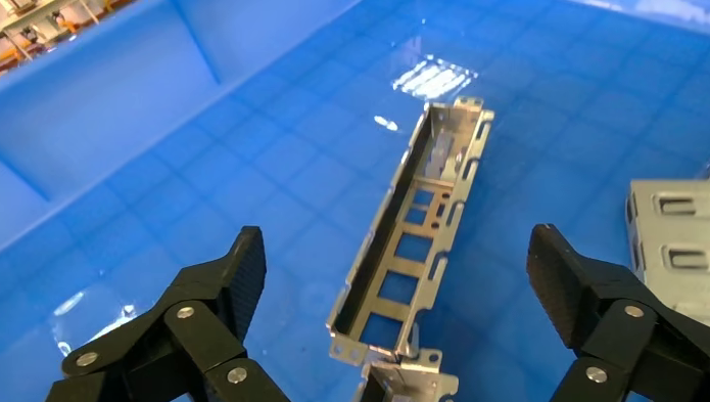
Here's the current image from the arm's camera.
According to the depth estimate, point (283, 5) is 32.7cm from the camera.
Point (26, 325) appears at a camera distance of 23.8cm.
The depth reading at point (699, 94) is 22.5cm.
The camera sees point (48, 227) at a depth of 28.0cm.
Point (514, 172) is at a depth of 22.2cm.
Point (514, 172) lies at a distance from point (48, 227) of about 27.9cm.
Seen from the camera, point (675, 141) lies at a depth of 21.1cm.
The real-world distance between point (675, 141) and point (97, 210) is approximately 32.6cm.
